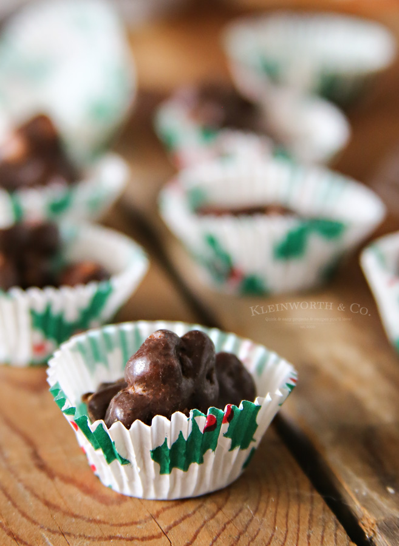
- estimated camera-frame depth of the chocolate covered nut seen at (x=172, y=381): 7 inches
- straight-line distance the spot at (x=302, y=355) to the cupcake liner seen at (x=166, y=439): 3 inches
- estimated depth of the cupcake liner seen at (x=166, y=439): 7 inches
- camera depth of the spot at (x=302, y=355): 9 inches
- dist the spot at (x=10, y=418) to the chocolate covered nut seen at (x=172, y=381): 2 inches
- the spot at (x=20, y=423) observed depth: 8 inches
